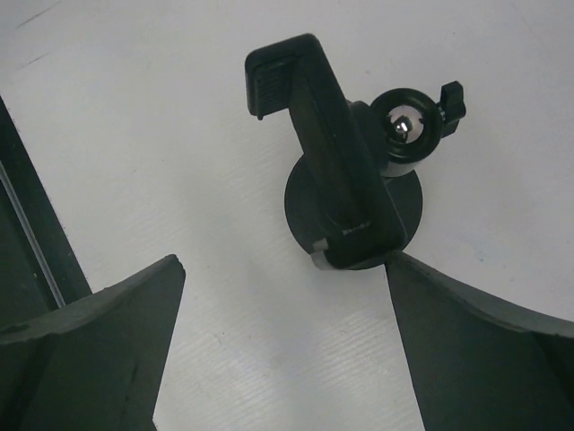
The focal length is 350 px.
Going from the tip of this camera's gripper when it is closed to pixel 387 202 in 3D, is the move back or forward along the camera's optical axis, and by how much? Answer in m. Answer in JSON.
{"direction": "back", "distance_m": 0.047}

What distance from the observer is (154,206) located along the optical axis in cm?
30.7

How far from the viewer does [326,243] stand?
10.5 cm

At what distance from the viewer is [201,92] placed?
315 mm

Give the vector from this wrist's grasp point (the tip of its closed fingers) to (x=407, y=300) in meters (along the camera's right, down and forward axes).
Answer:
(0.044, 0.011, -0.025)

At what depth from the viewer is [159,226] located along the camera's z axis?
304 mm

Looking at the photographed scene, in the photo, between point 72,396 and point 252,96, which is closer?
point 72,396

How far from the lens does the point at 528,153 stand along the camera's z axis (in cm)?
29.1

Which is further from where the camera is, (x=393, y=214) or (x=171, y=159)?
(x=171, y=159)

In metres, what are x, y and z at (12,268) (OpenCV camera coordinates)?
(-0.244, 0.043, 0.306)

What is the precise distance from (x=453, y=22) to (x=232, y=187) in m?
0.244

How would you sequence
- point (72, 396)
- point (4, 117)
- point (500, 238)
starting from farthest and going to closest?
1. point (4, 117)
2. point (500, 238)
3. point (72, 396)

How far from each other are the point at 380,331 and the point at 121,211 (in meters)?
0.245

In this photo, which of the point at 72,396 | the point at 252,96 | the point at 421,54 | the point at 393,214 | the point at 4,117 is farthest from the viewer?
the point at 4,117

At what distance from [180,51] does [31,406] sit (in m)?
0.324

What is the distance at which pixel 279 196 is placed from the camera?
0.300 meters

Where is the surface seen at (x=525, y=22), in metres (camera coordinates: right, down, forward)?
(0.207, -0.172, 0.304)

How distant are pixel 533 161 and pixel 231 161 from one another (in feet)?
0.837

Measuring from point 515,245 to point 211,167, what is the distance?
0.863ft

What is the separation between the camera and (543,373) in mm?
58

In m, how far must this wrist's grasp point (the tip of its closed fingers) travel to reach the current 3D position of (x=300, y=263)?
0.145

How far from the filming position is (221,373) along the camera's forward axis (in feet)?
0.944

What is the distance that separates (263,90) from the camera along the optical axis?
11.9cm

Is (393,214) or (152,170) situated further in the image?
(152,170)

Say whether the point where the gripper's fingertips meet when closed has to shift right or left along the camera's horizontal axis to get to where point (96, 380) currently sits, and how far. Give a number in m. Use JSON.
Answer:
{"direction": "left", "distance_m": 0.044}

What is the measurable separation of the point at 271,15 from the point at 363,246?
294 mm

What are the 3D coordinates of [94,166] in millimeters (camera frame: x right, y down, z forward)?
(-175, -49, 315)
